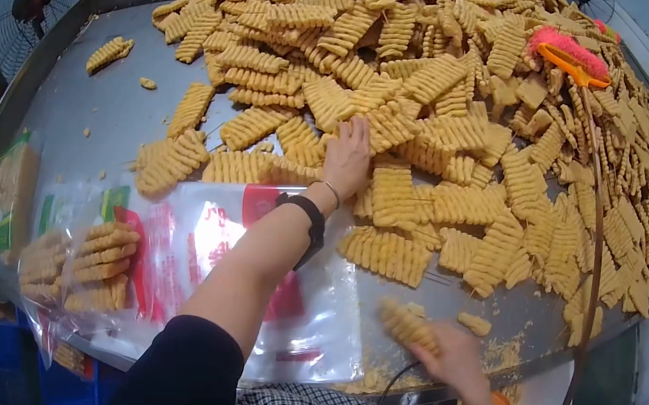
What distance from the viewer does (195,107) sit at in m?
0.574

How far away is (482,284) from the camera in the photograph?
45.4 cm

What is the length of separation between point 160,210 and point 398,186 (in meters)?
0.462

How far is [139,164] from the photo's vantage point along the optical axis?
0.516 metres

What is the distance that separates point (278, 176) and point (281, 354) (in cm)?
30.1

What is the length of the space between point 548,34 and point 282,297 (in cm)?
90.0

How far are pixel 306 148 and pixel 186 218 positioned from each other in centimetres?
26.5

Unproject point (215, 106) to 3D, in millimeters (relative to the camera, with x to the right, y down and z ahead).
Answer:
(-261, -218, 612)

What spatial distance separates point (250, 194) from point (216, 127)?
20.5 cm

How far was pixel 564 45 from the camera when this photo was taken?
0.468 metres

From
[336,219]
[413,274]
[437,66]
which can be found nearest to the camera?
[413,274]

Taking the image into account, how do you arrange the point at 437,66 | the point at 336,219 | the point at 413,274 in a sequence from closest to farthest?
the point at 413,274
the point at 336,219
the point at 437,66

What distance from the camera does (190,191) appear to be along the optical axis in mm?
501

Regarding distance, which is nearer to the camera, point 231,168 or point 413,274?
point 413,274

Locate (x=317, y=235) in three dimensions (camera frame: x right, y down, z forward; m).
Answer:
(-0.010, 0.043, 0.377)

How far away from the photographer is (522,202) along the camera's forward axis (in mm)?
510

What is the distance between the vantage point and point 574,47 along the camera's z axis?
46.3cm

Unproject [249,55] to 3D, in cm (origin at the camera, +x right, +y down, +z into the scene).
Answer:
(-18.0, -32.7, 57.7)

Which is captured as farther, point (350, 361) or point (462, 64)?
point (462, 64)

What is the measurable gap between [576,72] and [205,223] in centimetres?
98.0

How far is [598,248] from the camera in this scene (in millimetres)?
418

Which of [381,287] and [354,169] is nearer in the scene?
[354,169]

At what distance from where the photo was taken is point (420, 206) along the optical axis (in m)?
0.520
